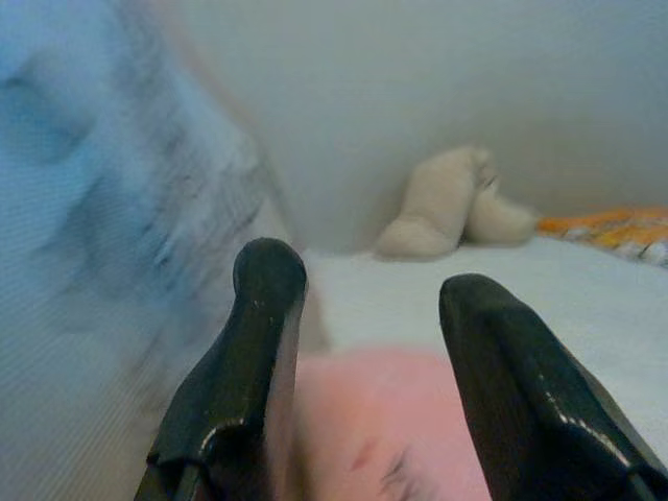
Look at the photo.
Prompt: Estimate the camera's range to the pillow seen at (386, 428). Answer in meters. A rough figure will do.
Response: 0.24 m, roughly.

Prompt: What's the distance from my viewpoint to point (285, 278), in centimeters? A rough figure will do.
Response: Roughly 9 cm from the viewpoint.

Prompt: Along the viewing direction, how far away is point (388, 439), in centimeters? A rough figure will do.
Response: I'd say 23 cm.

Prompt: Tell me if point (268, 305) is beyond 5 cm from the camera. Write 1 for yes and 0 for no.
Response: 1

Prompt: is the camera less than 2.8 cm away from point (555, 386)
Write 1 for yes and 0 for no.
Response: 0

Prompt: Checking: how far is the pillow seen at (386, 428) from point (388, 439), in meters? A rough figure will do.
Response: 0.01 m or so.

